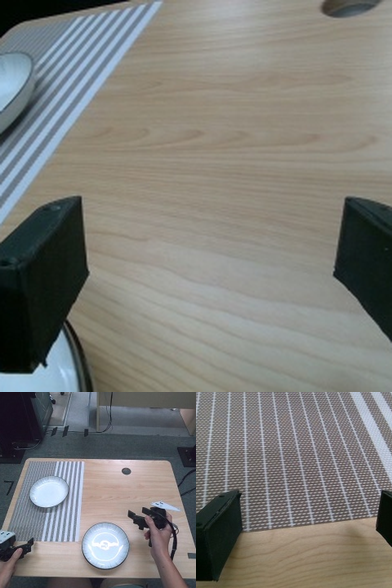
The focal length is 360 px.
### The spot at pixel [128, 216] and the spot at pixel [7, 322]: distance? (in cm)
17.8 centimeters

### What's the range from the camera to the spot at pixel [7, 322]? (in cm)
6.6 centimeters

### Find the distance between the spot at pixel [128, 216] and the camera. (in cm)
24.4 centimeters

